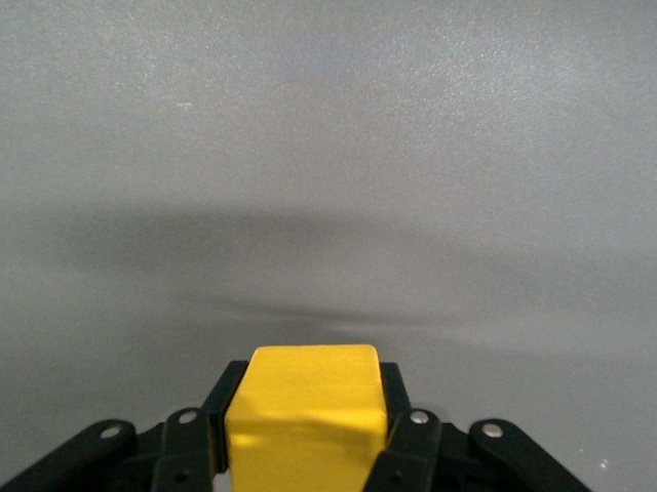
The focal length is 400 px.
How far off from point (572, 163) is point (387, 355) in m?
0.137

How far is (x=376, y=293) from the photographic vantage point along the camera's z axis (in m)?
0.211

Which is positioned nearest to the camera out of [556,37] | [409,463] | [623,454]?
[409,463]

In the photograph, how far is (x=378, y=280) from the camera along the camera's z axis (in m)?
0.210

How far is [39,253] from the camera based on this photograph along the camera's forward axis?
0.209 metres

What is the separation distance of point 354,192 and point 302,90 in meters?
0.055

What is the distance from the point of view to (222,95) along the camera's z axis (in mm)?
190

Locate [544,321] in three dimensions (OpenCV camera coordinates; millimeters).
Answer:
(116, 40, 214)

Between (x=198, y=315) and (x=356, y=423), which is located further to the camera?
(x=198, y=315)

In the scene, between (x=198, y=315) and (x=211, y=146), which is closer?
(x=211, y=146)

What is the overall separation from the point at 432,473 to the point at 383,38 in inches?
6.91

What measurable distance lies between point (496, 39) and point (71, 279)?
9.70 inches

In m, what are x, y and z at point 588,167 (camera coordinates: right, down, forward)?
(0.128, -0.040, 0.195)

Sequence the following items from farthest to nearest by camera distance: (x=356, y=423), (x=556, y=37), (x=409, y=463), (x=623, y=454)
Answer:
1. (x=623, y=454)
2. (x=556, y=37)
3. (x=356, y=423)
4. (x=409, y=463)

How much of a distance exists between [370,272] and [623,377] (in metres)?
0.157

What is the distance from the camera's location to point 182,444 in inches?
4.01

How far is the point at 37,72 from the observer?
18.8cm

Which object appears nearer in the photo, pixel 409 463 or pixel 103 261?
pixel 409 463

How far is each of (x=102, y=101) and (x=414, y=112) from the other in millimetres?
151

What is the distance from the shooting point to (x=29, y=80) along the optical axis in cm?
18.9

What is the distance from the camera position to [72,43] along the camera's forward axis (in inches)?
7.28

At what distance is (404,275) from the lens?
0.686 ft

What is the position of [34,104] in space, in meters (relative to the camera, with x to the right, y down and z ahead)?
(-0.145, -0.070, 0.191)
